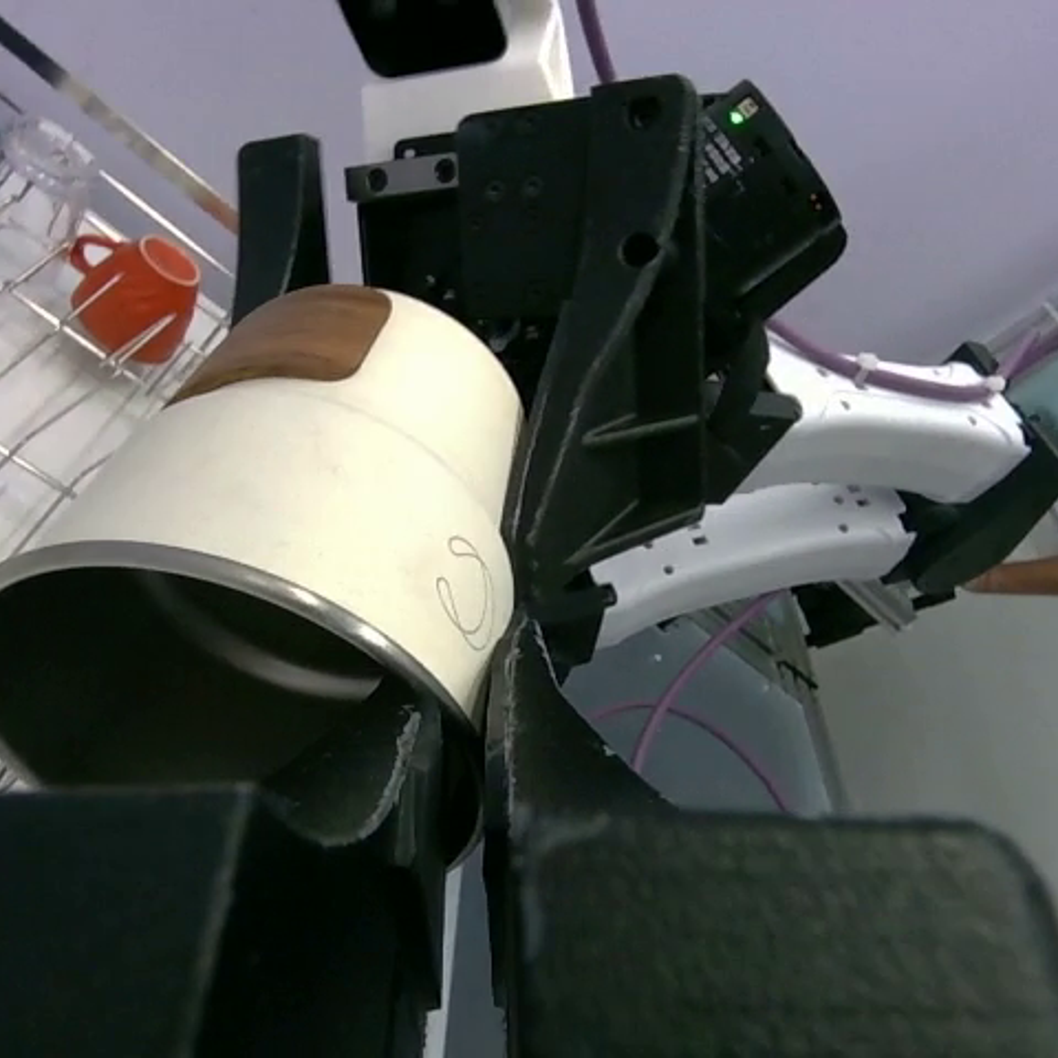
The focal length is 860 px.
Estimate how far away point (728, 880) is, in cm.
3.4
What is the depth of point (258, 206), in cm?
20.9
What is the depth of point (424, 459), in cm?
13.3
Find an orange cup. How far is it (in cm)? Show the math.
Pixel: (142, 287)
Edges: (72, 297), (195, 301)
Size in pixels = sqrt((195 - 72)^2 + (301 - 297)^2) = 123 px
Actual size ≈ 7.5 cm
Depth = focal length * actual size / size in pixels = 860 * 7.5 / 123 = 52.4 cm
